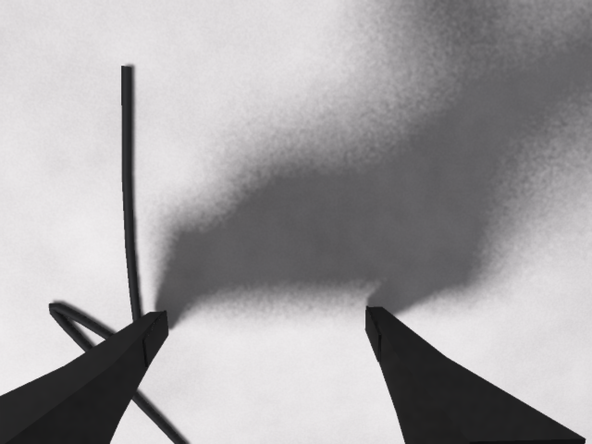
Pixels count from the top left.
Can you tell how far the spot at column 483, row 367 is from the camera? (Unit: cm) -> 14.5 cm, roughly.
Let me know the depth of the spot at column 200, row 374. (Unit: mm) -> Around 141 mm.
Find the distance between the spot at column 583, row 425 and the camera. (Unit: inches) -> Close to 6.0 in.
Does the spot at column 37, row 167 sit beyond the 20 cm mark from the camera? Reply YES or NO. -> NO
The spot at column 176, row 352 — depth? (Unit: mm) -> About 138 mm.
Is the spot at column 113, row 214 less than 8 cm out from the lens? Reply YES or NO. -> NO
